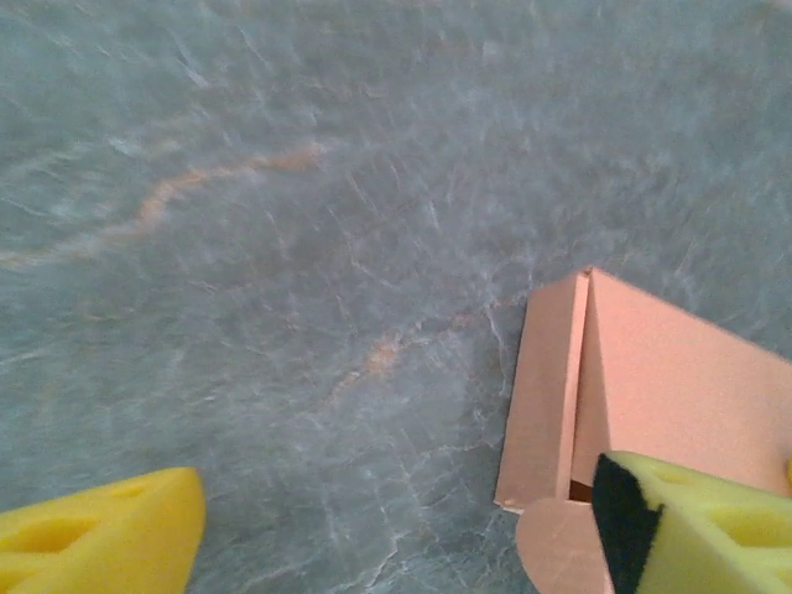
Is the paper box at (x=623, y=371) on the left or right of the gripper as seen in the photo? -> Right.
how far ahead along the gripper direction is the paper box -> About 3.7 in.
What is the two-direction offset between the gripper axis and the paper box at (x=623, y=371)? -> 3.6 in right / 1.5 in down.
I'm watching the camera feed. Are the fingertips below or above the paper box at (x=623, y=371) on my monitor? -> Below.
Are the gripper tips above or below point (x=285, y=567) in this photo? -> Above.
